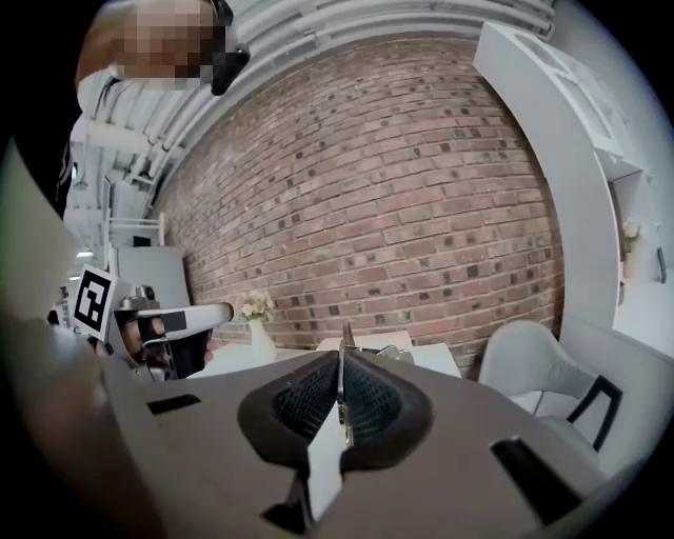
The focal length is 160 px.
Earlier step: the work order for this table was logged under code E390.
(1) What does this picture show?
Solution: A fisheye view from a gripper with dark textured fingers, facing a room with a brick wall, a white table, flowers in a vase and a chair, with a person holding another device at the left.
(2) Say whether the spot at (x=215, y=207) sits closer to the lens than the spot at (x=395, y=277) does.
Solution: Nope.
(3) Give me the depth of the spot at (x=354, y=123). [centimeters] Roughly is fine.
Solution: 56 centimetres.
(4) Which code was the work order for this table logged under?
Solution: The work order was logged under code E390.
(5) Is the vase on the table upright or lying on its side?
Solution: Upright
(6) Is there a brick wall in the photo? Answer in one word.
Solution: Yes
(7) If I'm looking through this camera, how far away is the point near (x=369, y=340)? [centimeters] Roughly is fine.
Solution: 55 centimetres.
